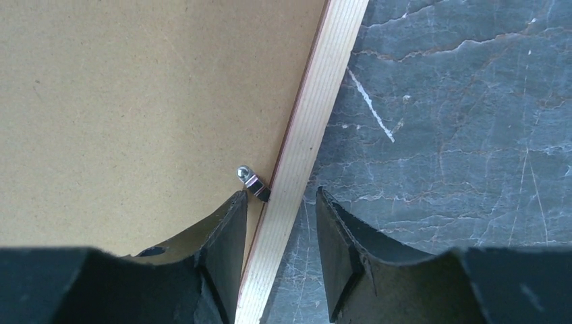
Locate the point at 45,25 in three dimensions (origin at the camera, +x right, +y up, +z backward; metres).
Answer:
(-0.115, 0.066, -0.139)

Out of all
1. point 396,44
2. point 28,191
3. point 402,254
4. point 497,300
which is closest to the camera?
point 497,300

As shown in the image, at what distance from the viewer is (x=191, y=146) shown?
0.521 ft

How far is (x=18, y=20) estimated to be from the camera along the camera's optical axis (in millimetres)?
138

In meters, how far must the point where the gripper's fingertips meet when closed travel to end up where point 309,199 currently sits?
0.02

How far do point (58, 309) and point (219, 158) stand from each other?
0.13 metres

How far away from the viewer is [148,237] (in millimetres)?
172

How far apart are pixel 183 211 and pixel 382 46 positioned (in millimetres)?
139

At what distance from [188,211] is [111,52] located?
0.09 meters

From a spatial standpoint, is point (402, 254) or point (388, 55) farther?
point (388, 55)

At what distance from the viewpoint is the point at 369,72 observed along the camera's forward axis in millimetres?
147

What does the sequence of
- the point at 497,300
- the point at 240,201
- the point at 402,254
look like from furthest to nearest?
1. the point at 240,201
2. the point at 402,254
3. the point at 497,300

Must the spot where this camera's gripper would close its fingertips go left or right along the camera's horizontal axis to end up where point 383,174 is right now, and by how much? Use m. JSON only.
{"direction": "right", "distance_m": 0.056}

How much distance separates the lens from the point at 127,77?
14.9 centimetres

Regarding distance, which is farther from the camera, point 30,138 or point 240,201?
point 30,138

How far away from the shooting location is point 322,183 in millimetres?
162

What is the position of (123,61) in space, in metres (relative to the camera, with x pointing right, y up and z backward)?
(-0.081, 0.051, -0.146)

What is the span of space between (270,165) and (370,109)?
61 mm

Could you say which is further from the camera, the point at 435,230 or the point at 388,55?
the point at 435,230

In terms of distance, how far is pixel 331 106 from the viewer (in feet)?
0.49

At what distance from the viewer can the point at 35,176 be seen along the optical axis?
16.2 cm

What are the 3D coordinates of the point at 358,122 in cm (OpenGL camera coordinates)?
(3.9, 2.1, -15.4)

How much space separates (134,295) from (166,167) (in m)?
0.13

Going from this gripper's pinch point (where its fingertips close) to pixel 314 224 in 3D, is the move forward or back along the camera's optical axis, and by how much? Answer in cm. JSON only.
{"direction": "forward", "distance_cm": 1.9}

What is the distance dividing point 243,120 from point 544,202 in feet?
0.58

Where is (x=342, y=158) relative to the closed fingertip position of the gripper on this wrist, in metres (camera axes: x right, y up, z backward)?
(0.033, 0.019, -0.009)

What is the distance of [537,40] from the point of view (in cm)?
14.4
